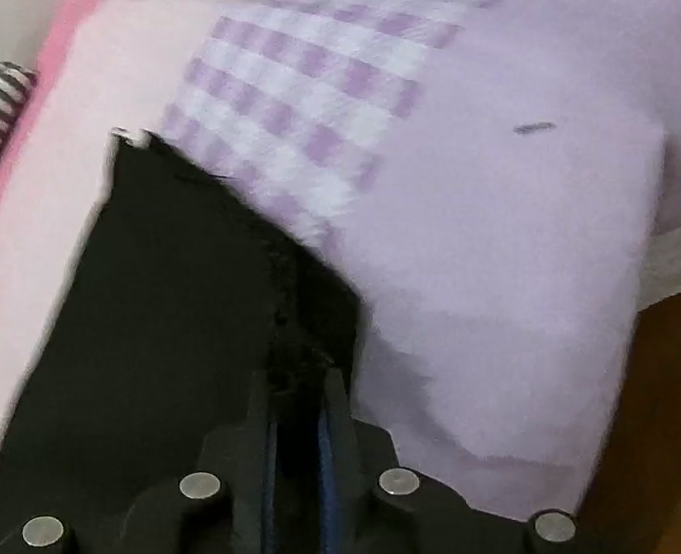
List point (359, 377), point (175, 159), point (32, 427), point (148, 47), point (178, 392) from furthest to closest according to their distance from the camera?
1. point (148, 47)
2. point (32, 427)
3. point (175, 159)
4. point (178, 392)
5. point (359, 377)

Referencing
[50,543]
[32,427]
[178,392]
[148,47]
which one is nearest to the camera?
[50,543]

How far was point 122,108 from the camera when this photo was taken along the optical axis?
27.7cm

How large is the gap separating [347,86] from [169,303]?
4.05 inches

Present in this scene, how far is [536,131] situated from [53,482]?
10.09 inches

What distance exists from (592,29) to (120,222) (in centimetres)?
20.7

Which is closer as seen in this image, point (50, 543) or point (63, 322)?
point (50, 543)

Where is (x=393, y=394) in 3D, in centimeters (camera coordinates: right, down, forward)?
(1.4, 3.0, 12.9)

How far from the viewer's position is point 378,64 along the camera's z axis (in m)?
0.159

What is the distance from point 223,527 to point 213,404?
8.9 centimetres

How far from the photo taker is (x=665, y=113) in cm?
10.8

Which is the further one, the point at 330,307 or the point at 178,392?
the point at 178,392

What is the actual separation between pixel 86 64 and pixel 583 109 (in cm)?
37.5

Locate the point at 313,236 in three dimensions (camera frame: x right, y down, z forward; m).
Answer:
(-0.008, -0.013, 0.157)

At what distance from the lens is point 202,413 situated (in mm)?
163

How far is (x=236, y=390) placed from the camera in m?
0.157

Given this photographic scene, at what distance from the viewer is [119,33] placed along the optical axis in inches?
12.71

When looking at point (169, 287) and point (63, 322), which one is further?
point (63, 322)

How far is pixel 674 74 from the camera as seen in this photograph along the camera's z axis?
115mm

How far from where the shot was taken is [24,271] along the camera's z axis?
32.2cm

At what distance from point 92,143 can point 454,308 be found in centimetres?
26.9

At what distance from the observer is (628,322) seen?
0.108m

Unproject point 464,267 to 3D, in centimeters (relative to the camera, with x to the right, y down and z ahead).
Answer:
(3.1, -0.2, 12.6)
